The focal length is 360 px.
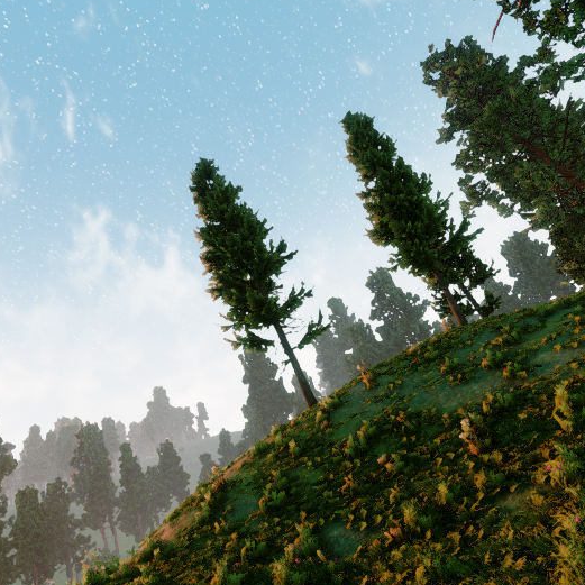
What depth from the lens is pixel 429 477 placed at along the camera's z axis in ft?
22.9

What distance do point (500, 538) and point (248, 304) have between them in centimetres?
1378

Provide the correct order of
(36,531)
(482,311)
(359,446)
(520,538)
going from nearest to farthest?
(520,538)
(359,446)
(482,311)
(36,531)

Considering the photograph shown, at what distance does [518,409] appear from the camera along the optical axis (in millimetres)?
7320

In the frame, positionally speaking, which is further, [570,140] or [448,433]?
[570,140]

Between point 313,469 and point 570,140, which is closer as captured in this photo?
point 313,469

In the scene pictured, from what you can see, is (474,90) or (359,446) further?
(474,90)

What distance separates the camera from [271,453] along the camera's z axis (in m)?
11.9

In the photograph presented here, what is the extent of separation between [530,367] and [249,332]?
486 inches

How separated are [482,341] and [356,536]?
8.37m

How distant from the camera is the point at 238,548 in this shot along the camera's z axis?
7305 millimetres

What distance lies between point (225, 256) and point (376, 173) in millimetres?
11073

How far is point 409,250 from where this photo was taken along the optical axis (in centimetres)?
1944

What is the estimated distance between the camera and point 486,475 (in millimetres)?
5886

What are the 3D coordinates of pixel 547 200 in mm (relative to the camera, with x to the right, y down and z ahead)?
(32230, -11488, 45532)

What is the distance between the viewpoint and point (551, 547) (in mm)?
3390

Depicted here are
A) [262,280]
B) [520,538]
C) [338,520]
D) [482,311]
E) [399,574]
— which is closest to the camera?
[520,538]

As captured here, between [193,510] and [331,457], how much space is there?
468 centimetres

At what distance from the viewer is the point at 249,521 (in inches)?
337

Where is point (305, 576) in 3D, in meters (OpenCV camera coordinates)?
(0.19, 4.02, 4.83)

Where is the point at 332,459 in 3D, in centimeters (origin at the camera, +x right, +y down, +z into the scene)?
(112, 463, 962)

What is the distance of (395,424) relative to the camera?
9.44 m

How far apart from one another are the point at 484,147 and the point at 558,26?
3862cm
